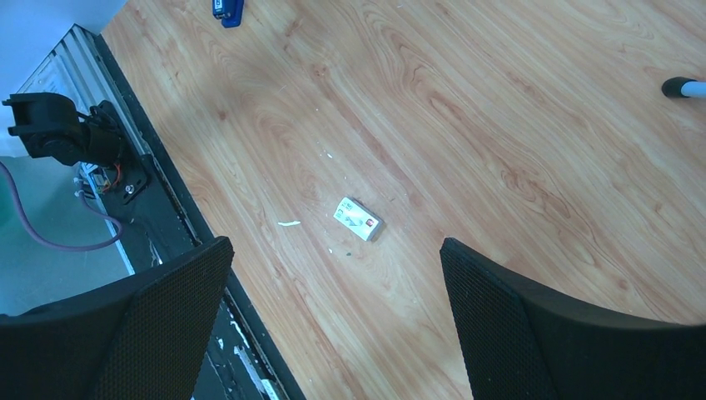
1. To grab the small white box at (361, 221), do I steer left or right?
Right.
2. How far is the small white box at (361, 221) in front of your fingers, counting only the gripper's forward direction? No need to be exact.
Approximately 179 millimetres.
